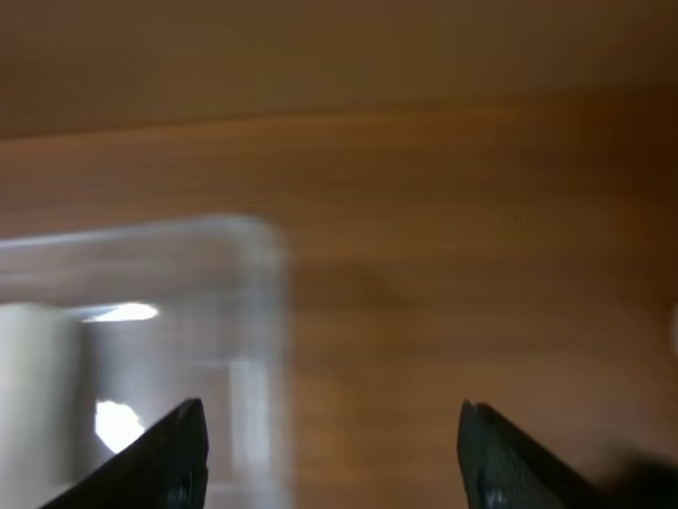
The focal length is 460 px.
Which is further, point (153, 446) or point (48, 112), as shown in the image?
point (48, 112)

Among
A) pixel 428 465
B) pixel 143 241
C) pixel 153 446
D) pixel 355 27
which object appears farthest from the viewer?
pixel 143 241

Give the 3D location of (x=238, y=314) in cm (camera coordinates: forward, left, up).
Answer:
(43.9, 9.6, -5.7)

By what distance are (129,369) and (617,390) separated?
444mm

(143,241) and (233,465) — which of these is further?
(143,241)

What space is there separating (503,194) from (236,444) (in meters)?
0.354

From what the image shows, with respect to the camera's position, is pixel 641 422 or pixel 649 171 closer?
pixel 641 422

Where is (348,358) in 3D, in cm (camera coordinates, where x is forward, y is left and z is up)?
(42.1, -0.9, -9.5)

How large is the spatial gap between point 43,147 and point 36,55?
12.4 cm

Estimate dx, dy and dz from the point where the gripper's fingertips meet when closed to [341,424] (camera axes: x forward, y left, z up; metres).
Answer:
(0.306, -0.001, -0.115)

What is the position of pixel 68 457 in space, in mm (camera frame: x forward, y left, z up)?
(384, 227, -170)

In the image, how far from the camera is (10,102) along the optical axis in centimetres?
47.4

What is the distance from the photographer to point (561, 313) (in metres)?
0.430

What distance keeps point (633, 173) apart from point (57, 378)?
59.3cm

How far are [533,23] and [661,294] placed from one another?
28.6cm

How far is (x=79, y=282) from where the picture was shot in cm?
45.6

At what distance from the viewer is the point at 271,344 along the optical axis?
0.428 meters

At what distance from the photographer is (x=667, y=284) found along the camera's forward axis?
17.16 inches

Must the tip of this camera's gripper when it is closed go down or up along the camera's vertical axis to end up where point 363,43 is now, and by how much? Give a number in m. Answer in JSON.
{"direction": "up", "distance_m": 0.238}

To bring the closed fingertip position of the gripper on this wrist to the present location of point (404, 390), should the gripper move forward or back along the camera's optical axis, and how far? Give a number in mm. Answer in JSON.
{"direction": "forward", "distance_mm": 315}

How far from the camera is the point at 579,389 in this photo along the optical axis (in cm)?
40.5

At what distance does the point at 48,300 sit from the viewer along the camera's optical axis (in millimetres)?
450

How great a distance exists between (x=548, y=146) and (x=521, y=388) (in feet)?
0.855

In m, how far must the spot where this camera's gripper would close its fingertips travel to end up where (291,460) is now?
0.332

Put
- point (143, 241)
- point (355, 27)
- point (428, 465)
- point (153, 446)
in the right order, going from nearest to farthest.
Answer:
point (153, 446), point (428, 465), point (355, 27), point (143, 241)

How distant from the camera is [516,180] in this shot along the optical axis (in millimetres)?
481

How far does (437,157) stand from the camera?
493 millimetres
